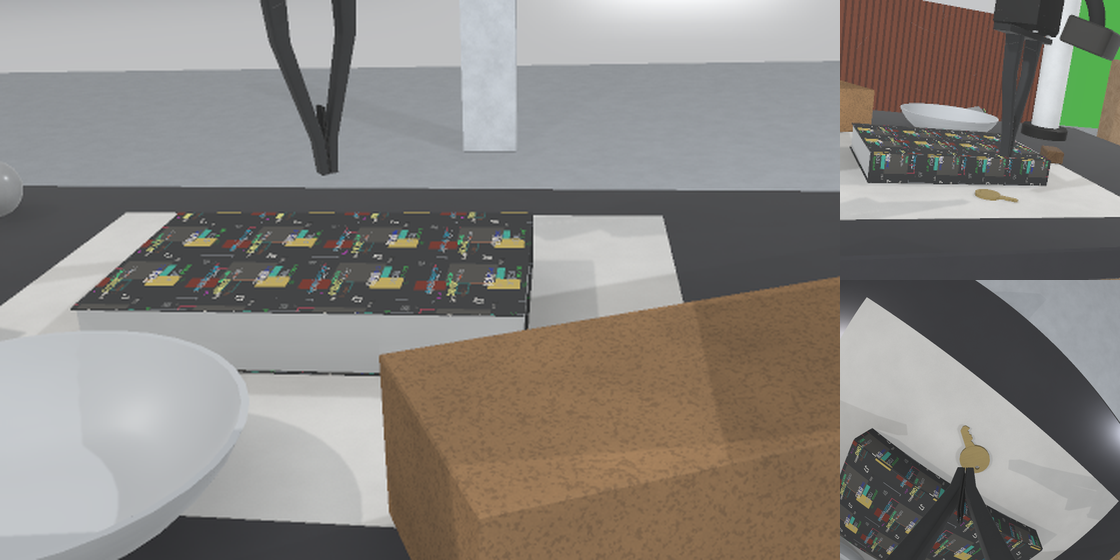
- What's the spatial distance between the key at (973,453) and pixel (876,382) (centimeters)?
- 10.6 centimeters
- please estimate depth for pixel (1000,287)
Use centimeters.
- 69.1 centimeters
- Camera distance of the key at (973,453) (centimeters)?
- 16.2 centimeters
- distance from camera to pixel (1116,347) (centimeters)?
- 75.8 centimeters
- From where this photo was taken, how far away is the book at (900,499) (centimeters)?
- 14.0 centimeters
